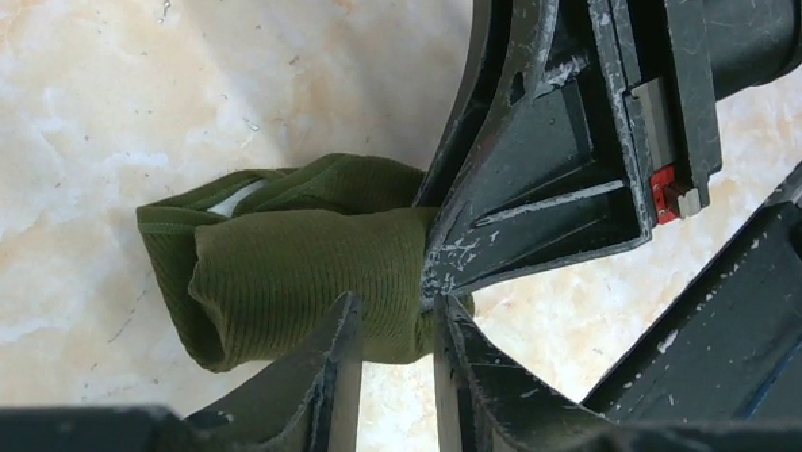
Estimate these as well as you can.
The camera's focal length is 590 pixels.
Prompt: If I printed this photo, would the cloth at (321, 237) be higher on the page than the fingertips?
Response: Yes.

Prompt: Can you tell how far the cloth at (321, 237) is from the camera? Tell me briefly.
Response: That's 18.4 cm.

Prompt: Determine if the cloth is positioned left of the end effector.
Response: Yes.

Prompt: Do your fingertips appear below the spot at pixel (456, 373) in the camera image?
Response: No.

